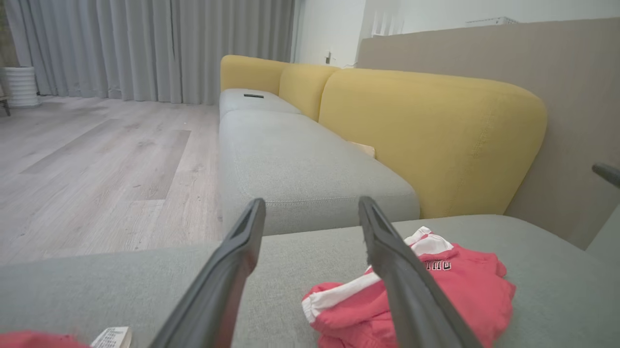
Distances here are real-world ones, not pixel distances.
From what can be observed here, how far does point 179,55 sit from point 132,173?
94.38 inches

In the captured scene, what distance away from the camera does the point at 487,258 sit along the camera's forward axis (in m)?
0.34

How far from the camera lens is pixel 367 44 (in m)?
1.60

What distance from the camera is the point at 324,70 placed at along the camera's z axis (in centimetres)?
160.8

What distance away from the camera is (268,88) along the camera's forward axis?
102.04 inches

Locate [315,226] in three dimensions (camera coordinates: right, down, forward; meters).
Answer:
(0.013, 0.104, 0.583)

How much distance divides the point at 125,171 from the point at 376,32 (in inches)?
71.65

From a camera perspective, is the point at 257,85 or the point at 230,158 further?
the point at 257,85

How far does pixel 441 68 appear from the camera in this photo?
1052 mm

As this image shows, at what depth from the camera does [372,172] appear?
742mm

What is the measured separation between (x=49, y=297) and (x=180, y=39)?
349.7 cm

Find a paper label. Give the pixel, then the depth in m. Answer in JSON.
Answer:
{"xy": [112, 336], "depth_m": 0.207}

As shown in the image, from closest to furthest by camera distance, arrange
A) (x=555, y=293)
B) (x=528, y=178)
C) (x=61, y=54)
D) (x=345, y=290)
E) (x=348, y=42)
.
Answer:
1. (x=345, y=290)
2. (x=555, y=293)
3. (x=528, y=178)
4. (x=348, y=42)
5. (x=61, y=54)

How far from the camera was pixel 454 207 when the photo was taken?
2.318 ft

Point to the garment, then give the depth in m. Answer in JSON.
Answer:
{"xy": [464, 290], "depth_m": 0.270}

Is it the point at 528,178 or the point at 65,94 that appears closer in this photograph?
the point at 528,178

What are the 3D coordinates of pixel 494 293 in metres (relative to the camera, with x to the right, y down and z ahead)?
(0.210, 0.124, 0.261)

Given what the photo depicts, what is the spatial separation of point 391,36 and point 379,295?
5.099 feet

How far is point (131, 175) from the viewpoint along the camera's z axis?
122.3 centimetres
